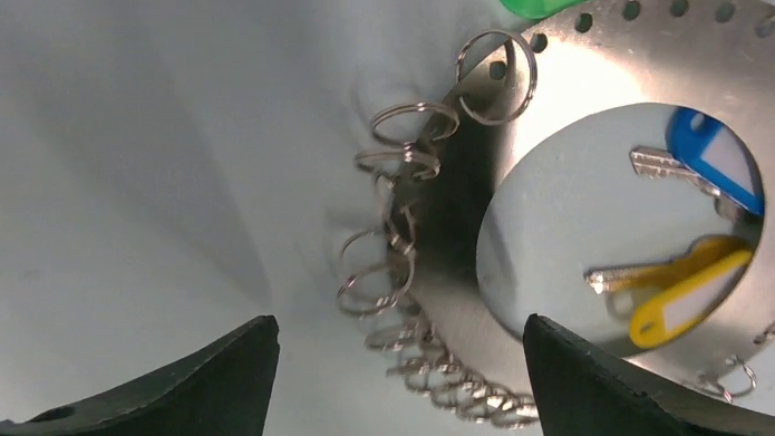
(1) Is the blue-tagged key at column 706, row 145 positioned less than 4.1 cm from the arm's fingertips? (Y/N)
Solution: N.
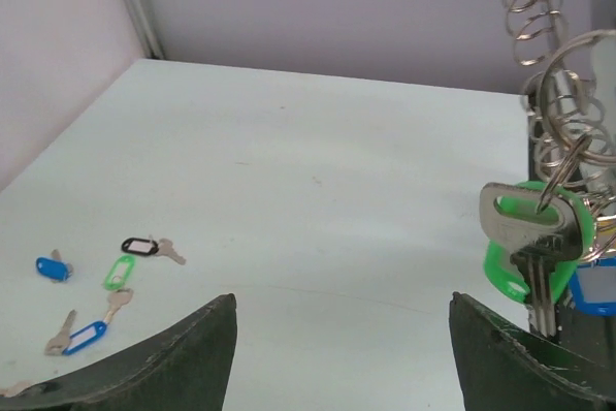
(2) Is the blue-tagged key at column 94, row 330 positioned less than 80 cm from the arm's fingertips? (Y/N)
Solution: Y.
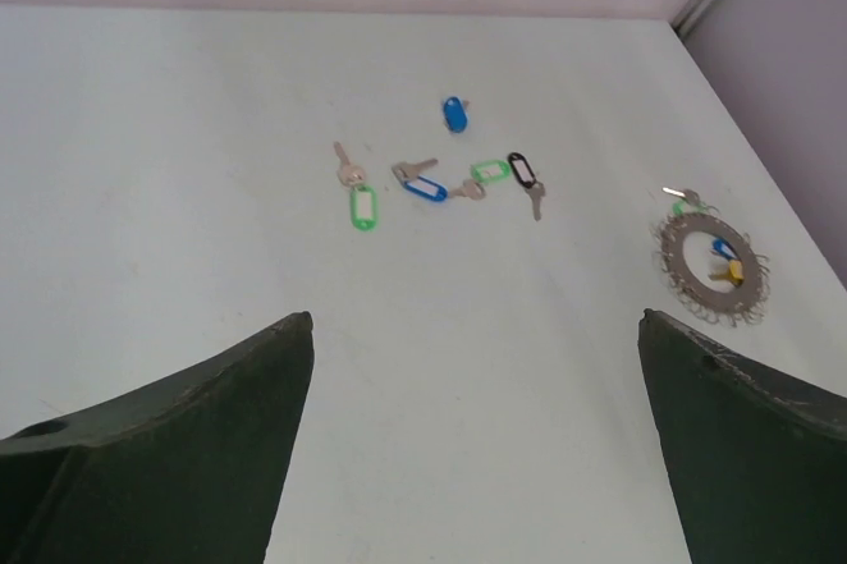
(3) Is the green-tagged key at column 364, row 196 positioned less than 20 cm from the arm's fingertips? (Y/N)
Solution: N.
